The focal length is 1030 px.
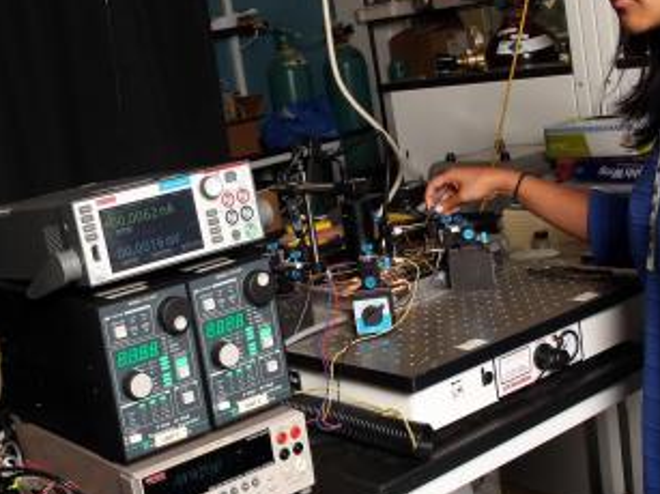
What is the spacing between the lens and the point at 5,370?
52.9 inches

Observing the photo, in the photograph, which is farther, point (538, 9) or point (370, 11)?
point (370, 11)

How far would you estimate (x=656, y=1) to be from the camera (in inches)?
45.6

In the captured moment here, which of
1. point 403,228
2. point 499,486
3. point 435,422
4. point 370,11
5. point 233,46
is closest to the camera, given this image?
point 435,422

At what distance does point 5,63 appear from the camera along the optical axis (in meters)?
2.80

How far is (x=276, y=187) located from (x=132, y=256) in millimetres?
793

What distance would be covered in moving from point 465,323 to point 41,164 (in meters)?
1.76

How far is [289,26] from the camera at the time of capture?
4.84 metres

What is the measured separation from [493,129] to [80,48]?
122cm

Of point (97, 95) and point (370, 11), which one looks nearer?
point (97, 95)

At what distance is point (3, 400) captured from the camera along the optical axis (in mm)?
1427

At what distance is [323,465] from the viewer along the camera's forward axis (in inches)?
50.9

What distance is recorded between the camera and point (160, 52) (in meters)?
3.16

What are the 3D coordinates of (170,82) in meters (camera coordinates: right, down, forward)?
(-0.50, -0.51, 3.18)

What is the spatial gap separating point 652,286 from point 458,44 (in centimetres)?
260

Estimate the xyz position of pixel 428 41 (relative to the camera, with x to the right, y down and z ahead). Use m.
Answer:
(0.37, -0.78, 3.98)

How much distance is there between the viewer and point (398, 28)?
166 inches

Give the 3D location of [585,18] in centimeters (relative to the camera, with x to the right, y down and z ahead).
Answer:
(53, -48, 224)

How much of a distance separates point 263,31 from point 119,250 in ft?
12.0

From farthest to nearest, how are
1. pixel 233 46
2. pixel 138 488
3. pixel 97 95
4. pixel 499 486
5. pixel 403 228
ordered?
1. pixel 233 46
2. pixel 97 95
3. pixel 499 486
4. pixel 403 228
5. pixel 138 488

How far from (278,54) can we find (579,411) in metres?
3.48

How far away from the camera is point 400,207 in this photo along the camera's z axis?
1971 mm
